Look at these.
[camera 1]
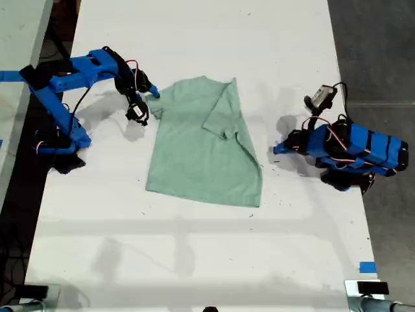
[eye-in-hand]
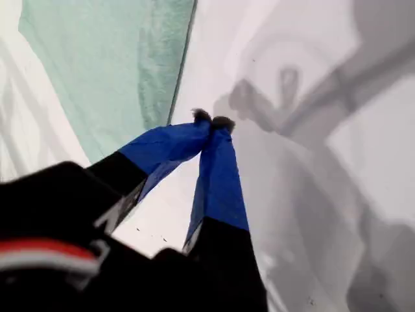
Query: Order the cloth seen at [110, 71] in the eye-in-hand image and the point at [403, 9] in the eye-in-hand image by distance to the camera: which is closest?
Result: The point at [403, 9] in the eye-in-hand image
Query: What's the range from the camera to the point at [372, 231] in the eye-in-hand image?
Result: 15.9 cm
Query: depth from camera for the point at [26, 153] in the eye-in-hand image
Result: 45.5 cm
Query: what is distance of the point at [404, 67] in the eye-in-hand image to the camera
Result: 13.8 cm
